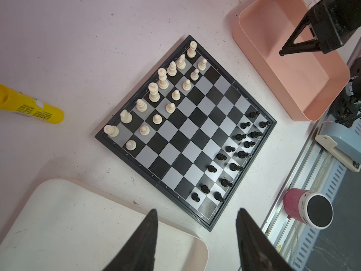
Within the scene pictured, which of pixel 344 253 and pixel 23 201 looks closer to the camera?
pixel 23 201

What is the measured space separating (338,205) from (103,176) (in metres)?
0.523

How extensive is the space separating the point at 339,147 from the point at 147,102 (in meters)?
0.427

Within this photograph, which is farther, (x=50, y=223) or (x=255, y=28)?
(x=255, y=28)

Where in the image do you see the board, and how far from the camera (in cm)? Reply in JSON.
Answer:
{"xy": [189, 140], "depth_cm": 27.9}

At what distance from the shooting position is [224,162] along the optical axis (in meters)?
0.284

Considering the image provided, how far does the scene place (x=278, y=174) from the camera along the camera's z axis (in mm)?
320

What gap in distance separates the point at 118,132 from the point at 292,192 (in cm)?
36.6

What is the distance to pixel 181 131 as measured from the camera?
278 millimetres

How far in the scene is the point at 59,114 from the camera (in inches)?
10.38

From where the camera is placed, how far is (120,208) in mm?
272

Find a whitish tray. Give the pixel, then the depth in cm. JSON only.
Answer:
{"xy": [72, 223], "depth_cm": 26.1}

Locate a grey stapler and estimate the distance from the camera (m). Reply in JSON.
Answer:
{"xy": [353, 150], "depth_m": 0.291}

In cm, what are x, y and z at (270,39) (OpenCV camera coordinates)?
(22.3, -21.9, 34.5)

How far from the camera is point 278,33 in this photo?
0.350 m

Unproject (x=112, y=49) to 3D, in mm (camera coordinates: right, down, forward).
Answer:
(-125, -151, 298)

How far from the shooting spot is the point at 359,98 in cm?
33.9

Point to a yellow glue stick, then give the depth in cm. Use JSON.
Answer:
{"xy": [20, 104], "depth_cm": 19.6}

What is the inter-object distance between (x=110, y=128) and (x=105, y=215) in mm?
139

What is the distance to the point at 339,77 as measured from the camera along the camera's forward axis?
340 millimetres

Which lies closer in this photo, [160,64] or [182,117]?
[182,117]
